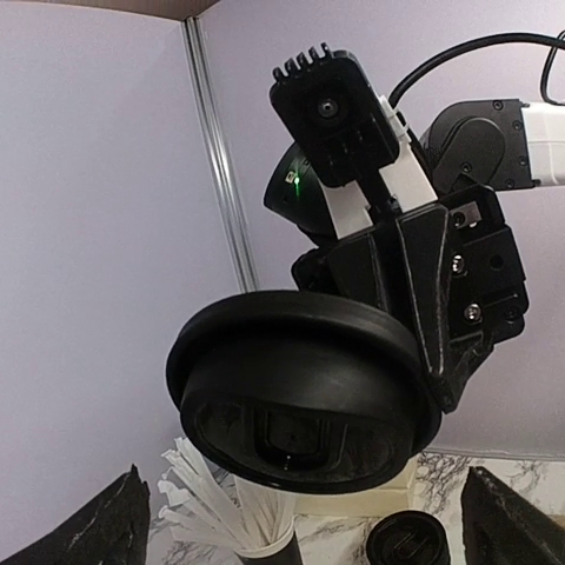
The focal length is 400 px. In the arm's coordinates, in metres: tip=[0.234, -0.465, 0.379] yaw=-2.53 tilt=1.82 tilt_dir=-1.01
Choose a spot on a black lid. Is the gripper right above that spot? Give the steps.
Black lid: at (409, 538)
Spot straight below the gripper: (304, 497)
Error right in the image ≈ 0.059 m
Error up in the image ≈ 0.246 m (measured in the arm's xy plane; from this camera angle, the point appears below the landing spot)
Image right, in the arm's axes = (cos(yaw), sin(yaw)) = (cos(-2.53), sin(-2.53)) = (-0.819, -0.574)
Image up, in the arm's axes = (-sin(yaw), cos(yaw)) = (0.574, -0.819)
Move = error right * image right + error up * image up = 0.059 * (-0.819, -0.574) + 0.246 * (0.574, -0.819) = (0.093, -0.235) m
Goal = tip + move = (0.234, -0.465) + (0.093, -0.235) = (0.327, -0.700) m
Length of the move = sqrt(0.093^2 + (-0.235)^2) = 0.253 m
Lined up (within 0.02 m)? 0.253 >= 0.02, so no
